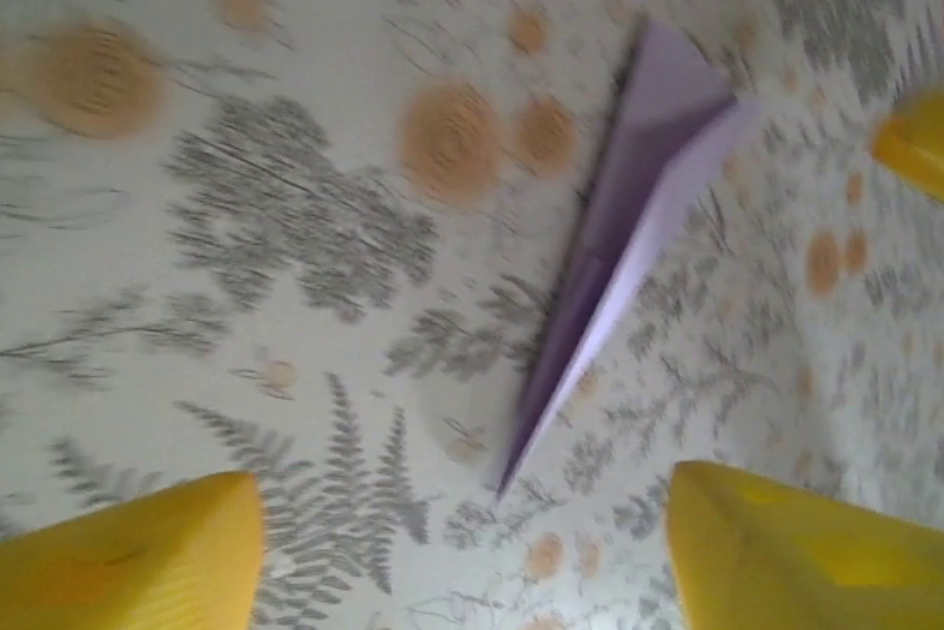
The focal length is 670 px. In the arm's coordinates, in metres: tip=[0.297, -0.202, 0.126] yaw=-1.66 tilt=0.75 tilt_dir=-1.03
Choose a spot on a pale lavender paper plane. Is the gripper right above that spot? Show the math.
Pale lavender paper plane: pixel (680, 117)
Where the gripper would land: (220, 374)
Gap right in the image ≈ 0.200 m
Gap up in the image ≈ 0.086 m
Image right, in the arm's axes = (cos(yaw), sin(yaw)) = (cos(-1.66), sin(-1.66)) = (-0.089, -0.996)
Image up, in the arm's axes = (-sin(yaw), cos(yaw)) = (0.996, -0.089)
Move = gap right * image right + gap up * image up = 0.200 * (-0.089, -0.996) + 0.086 * (0.996, -0.089) = (0.068, -0.207) m
Goal = tip + move = (0.297, -0.202) + (0.068, -0.207) = (0.365, -0.409) m
Distance to move = sqrt(0.068^2 + (-0.207)^2) = 0.218 m
Lined up (within 0.02 m)? 0.218 >= 0.02, so no
